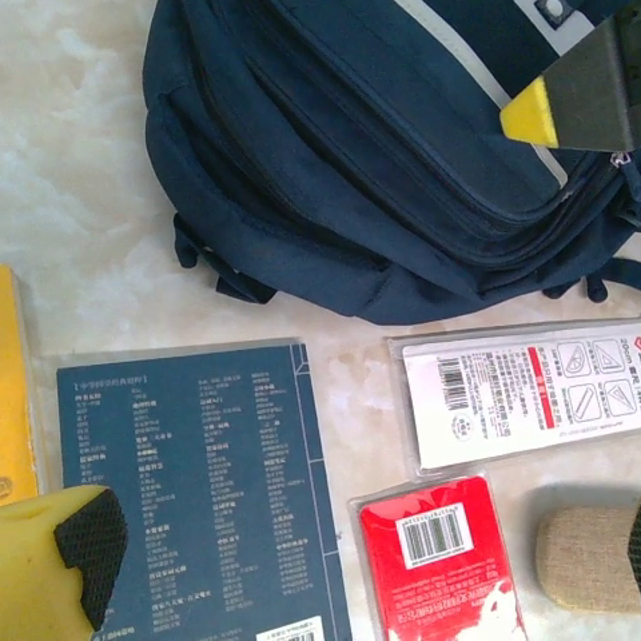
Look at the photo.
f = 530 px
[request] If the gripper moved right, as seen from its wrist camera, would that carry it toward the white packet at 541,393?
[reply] yes
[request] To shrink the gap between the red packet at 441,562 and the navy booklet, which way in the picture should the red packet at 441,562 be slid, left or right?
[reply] left
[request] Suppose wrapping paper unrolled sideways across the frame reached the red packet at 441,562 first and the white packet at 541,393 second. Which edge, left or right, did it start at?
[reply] left
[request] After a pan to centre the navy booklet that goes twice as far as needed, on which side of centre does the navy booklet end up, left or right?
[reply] right
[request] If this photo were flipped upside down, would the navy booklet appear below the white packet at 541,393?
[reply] no
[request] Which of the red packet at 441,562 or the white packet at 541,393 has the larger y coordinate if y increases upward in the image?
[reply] the white packet
